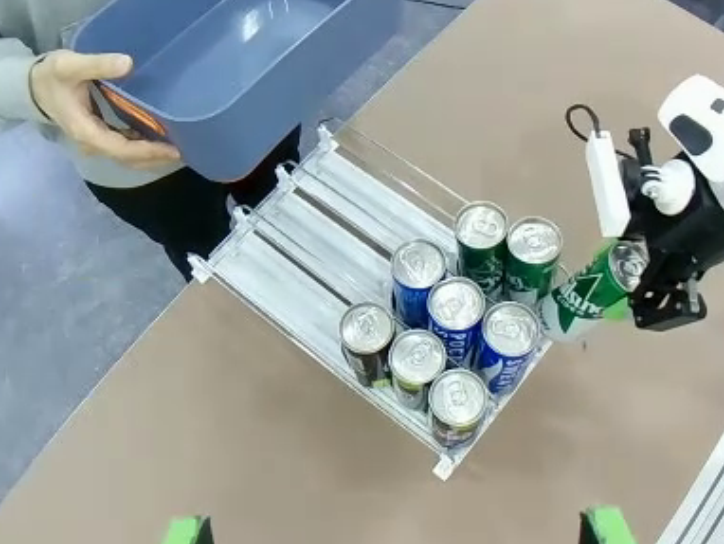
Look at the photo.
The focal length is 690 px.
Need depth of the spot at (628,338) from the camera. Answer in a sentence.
Relative to the camera, the spot at (628,338) sits at a depth of 71.8 centimetres.
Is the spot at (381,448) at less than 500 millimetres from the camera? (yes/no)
No
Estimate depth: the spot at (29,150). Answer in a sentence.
The spot at (29,150) appears at a camera distance of 207.0 centimetres.
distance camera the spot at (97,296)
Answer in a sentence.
The z-distance from the camera to the spot at (97,296) is 181.2 centimetres.
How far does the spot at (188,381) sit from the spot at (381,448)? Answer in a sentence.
The Euclidean distance from the spot at (381,448) to the spot at (188,381) measures 23.0 centimetres.
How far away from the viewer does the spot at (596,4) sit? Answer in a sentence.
The camera is separated from the spot at (596,4) by 93.9 centimetres.
